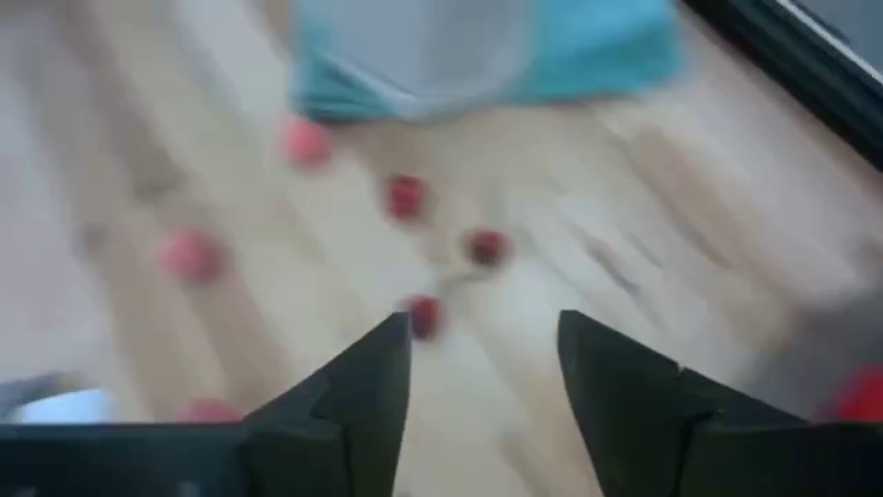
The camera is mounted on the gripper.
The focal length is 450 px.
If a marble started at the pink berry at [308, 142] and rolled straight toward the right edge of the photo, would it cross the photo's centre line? Yes
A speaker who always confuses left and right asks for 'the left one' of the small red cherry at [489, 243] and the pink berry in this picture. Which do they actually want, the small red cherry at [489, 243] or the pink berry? The small red cherry
